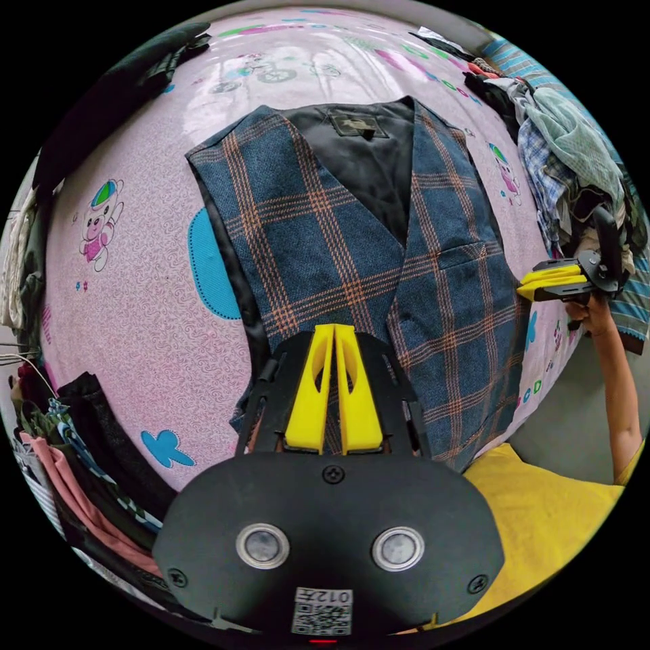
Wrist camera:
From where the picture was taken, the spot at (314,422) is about 68 millimetres away.
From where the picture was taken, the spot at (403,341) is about 189 millimetres away.
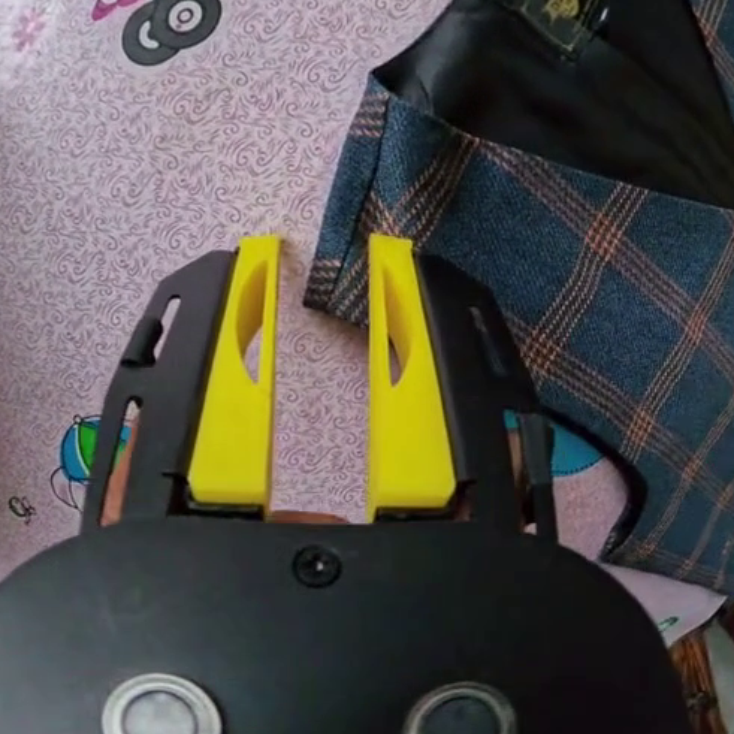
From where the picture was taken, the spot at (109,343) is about 181 millimetres away.
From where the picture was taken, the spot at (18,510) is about 221 millimetres away.
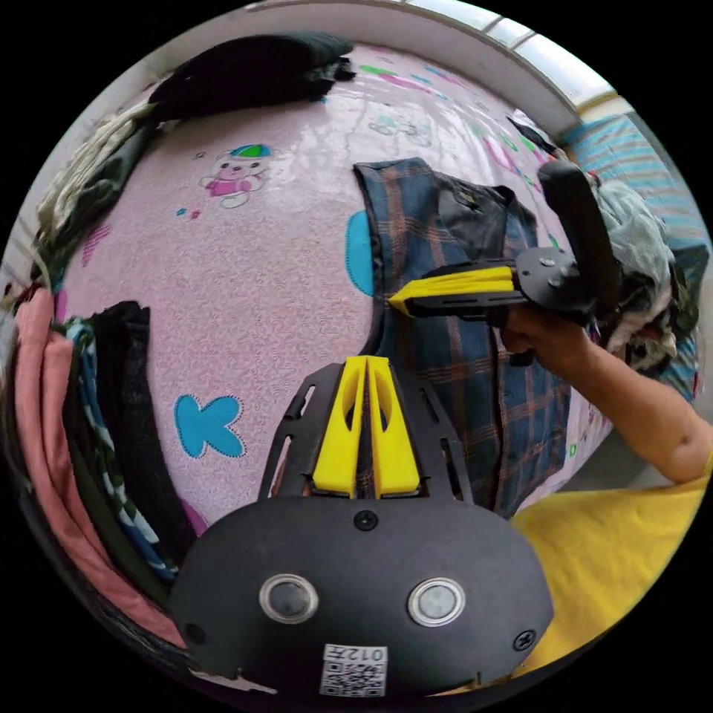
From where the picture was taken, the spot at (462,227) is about 254 millimetres away.
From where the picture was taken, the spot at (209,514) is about 187 millimetres away.
